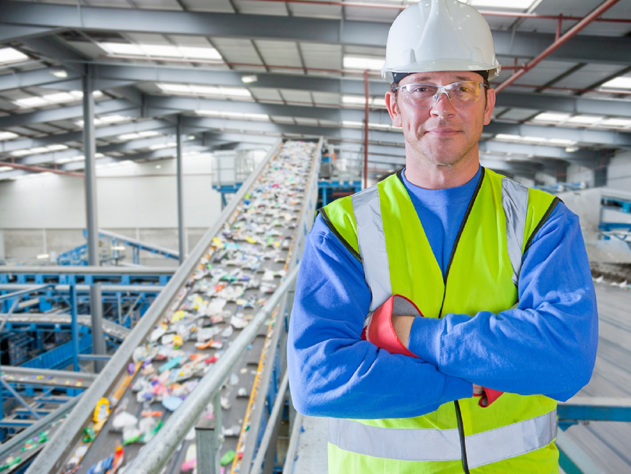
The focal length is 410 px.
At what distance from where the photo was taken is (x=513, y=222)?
47.4 inches

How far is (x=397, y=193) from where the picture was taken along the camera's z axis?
50.5 inches

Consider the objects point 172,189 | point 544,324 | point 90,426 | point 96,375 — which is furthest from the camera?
point 172,189

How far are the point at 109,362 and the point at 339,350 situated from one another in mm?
2970

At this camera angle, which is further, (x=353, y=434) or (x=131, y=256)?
(x=131, y=256)

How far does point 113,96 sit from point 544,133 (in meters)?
14.5

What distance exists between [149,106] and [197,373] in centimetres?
1364

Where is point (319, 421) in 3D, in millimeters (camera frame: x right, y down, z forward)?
(25, 1182, 2636)

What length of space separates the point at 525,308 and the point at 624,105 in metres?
12.4

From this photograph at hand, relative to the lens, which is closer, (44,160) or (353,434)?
(353,434)

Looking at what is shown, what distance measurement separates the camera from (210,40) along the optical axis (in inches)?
373

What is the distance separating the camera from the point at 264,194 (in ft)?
22.4

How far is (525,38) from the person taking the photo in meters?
7.70

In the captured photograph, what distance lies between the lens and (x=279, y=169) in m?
8.30

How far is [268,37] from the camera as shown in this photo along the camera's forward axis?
311 inches

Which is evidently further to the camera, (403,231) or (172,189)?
(172,189)

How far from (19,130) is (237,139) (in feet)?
30.1

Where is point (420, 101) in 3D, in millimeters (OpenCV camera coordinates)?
(324, -418, 1277)

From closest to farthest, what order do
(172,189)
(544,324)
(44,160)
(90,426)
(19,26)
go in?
1. (544,324)
2. (90,426)
3. (19,26)
4. (44,160)
5. (172,189)

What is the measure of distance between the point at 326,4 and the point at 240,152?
578 centimetres

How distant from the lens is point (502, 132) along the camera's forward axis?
13.7 m

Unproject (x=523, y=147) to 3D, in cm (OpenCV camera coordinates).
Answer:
(819, -351, 1642)

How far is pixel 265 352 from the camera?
3574 millimetres
